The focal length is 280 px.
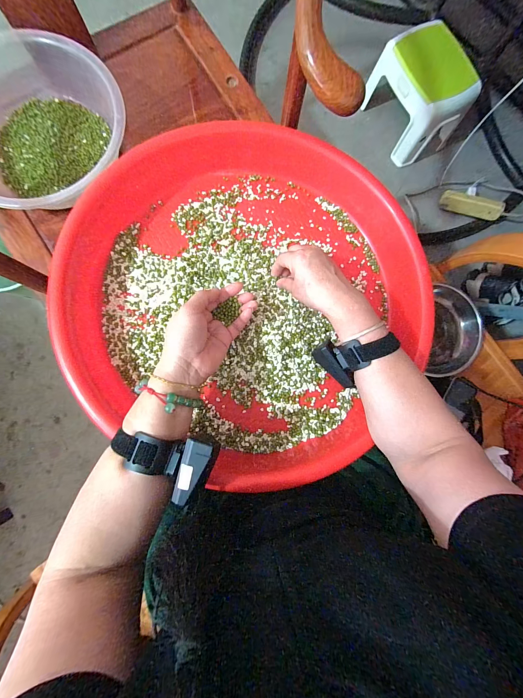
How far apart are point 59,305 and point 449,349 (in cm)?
69.4

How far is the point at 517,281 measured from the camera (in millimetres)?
835

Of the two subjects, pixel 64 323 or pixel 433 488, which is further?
pixel 64 323

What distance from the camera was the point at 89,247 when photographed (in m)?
0.390

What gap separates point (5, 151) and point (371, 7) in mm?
1483

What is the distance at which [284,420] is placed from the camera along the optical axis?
415mm

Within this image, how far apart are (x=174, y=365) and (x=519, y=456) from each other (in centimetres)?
66.5

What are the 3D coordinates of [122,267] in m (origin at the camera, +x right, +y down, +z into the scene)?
(-0.213, -0.125, 0.425)

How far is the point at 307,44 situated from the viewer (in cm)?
34.1

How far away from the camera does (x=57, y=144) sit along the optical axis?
1.667ft

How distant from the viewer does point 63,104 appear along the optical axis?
52.5 cm

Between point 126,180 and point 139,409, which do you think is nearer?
point 139,409

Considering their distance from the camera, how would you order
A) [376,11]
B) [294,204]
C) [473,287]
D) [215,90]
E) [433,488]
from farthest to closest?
[376,11] → [473,287] → [215,90] → [294,204] → [433,488]

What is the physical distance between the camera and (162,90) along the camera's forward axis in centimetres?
55.1

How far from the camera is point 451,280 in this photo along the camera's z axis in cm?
88.9

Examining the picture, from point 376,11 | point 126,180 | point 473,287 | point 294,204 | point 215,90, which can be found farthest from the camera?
point 376,11

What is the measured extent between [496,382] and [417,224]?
2.155ft

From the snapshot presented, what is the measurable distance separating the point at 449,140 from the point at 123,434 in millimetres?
1408

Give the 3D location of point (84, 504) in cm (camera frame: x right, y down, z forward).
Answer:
(-17.3, 15.2, 27.3)

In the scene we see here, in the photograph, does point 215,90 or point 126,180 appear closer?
point 126,180

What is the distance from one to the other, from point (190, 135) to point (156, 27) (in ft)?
1.220

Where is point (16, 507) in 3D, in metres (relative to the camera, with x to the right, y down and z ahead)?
(-0.719, 0.466, 0.818)

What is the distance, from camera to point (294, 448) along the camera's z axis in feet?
1.360
